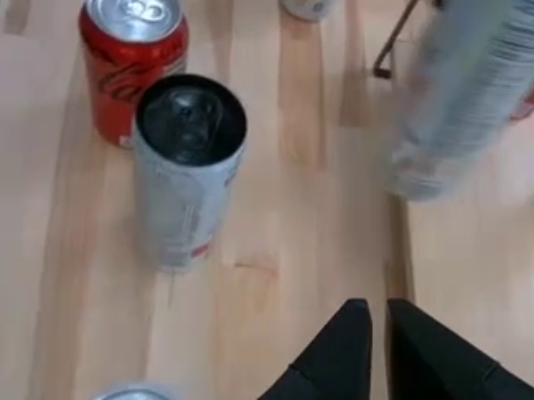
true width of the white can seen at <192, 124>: 0.051 m
